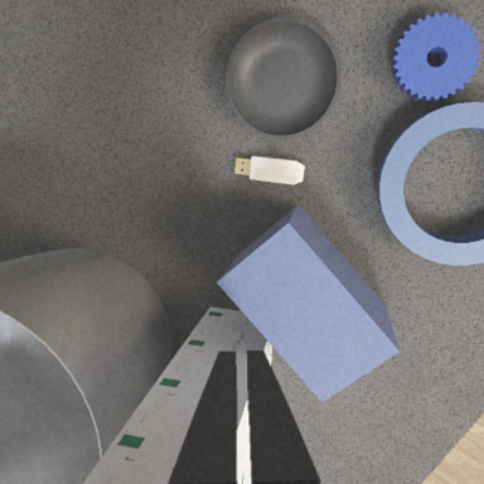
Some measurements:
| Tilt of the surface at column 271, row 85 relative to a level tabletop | 0° |
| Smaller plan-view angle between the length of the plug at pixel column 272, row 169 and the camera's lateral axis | 6° |
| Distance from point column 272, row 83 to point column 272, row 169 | 6 centimeters |
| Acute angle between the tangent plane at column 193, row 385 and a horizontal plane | 90° |
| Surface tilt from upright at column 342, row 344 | 90° |
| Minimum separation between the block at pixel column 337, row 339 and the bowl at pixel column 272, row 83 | 5 centimeters |
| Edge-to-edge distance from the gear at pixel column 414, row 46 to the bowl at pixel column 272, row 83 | 3 centimeters |
